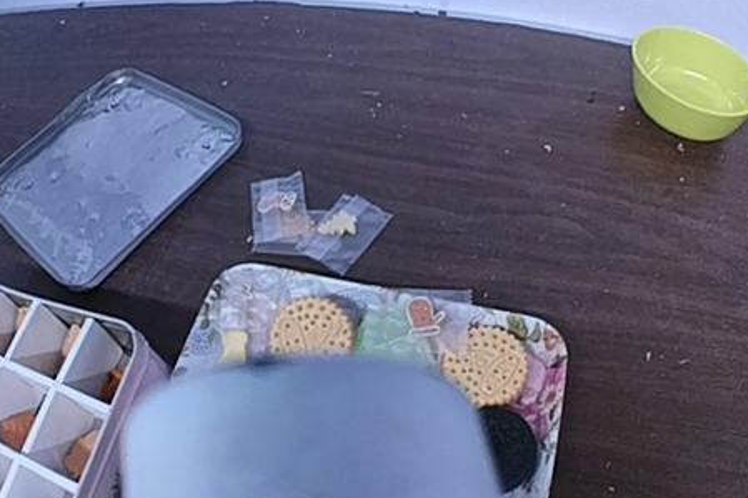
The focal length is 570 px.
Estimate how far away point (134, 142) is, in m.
0.442
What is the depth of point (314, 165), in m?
0.408
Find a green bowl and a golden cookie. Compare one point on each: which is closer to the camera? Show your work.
Green bowl: pixel (698, 89), depth ≈ 41.3 cm
Golden cookie: pixel (490, 368), depth ≈ 29.4 cm
Depths: 29.4 < 41.3
Answer: golden cookie
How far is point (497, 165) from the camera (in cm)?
39.5
